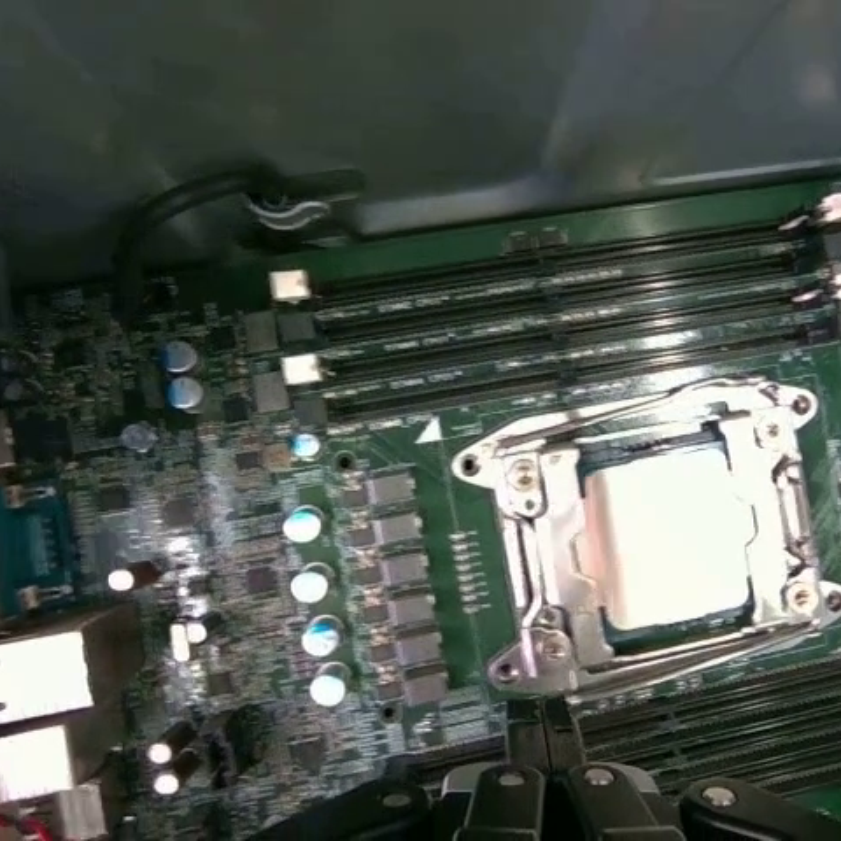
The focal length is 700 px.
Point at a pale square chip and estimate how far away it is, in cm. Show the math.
Position in the image: (668, 535)
Edges: (646, 456), (686, 619)
Apparent size = √((686 - 646)² + (619 - 456)²) = 168 px
Physical size ≈ 4.4 cm
Distance from the camera = focal length · physical size / apparent size = 700 · 4.4 / 168 = 18.3 cm
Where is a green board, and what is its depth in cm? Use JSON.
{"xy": [256, 526], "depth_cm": 17.7}
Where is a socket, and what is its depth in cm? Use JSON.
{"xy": [537, 603], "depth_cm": 18.0}
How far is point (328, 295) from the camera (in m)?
0.178
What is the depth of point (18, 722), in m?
0.144
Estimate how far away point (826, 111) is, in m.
0.156
